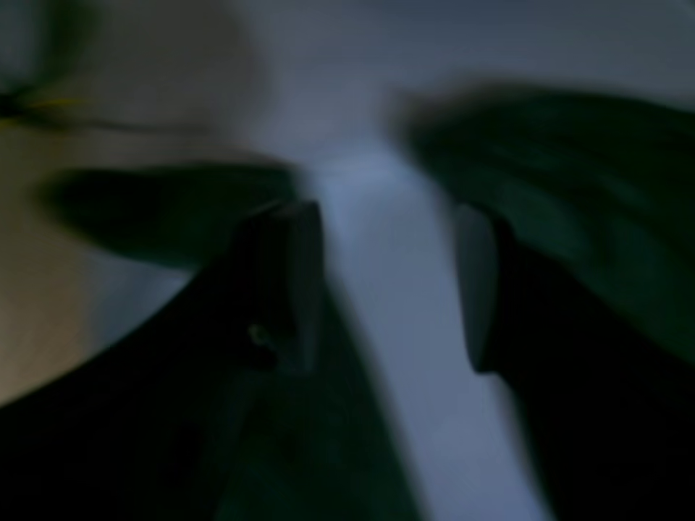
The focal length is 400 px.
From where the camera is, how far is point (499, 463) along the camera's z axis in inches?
7.88

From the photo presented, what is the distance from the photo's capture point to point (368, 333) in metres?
0.21

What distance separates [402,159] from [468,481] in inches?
7.12

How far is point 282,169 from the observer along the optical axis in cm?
23.3

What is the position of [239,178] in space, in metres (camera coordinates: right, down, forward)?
(-0.060, -0.046, 0.232)

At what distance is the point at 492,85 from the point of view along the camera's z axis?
0.806 feet

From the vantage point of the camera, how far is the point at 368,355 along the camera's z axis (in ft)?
0.69

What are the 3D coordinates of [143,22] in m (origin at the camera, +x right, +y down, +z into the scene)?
(-0.125, -0.147, 0.258)

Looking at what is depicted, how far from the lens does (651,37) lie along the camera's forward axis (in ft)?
0.82

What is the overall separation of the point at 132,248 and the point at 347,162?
0.13 meters

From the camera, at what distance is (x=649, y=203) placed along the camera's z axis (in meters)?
0.23

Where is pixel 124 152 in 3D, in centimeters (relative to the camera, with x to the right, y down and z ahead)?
(-12.4, -6.1, 23.8)

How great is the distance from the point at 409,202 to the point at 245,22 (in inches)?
6.00

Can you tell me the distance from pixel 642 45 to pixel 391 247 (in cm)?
22.5

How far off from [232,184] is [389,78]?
115 mm

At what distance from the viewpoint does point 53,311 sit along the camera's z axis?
0.22m

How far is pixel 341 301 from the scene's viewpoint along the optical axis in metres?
0.22

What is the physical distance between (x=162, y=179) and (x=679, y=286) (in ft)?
1.02
